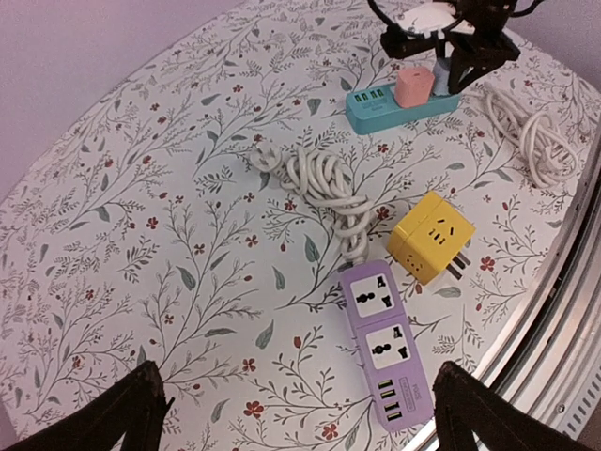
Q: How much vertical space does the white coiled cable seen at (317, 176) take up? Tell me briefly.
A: I'd say 0.046 m.
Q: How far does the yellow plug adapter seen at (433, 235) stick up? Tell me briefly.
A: It stands 0.059 m high.
